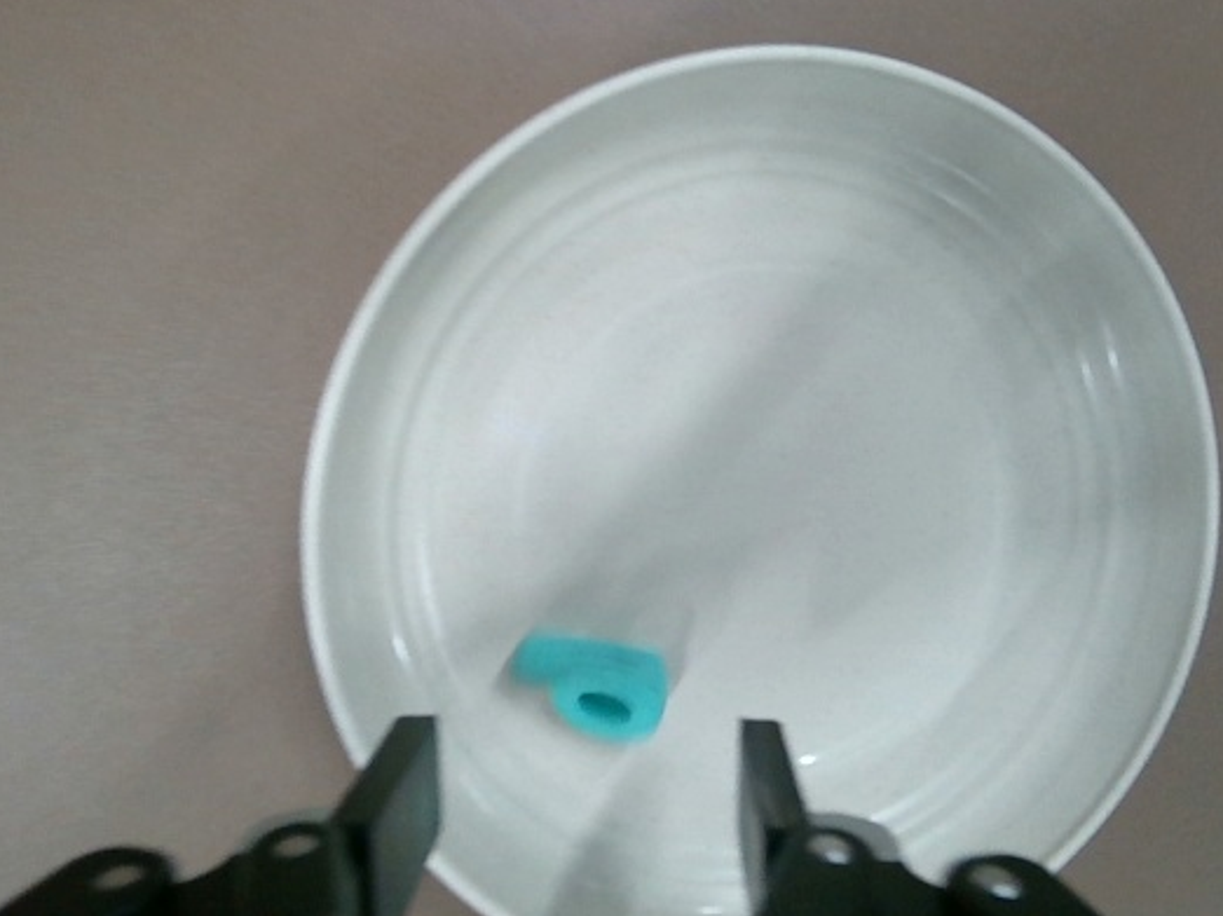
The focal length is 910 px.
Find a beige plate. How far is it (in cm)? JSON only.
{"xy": [1114, 387], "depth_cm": 21.1}
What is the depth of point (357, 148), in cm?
19.1
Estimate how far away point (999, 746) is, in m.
0.218
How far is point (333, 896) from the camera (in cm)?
10.5
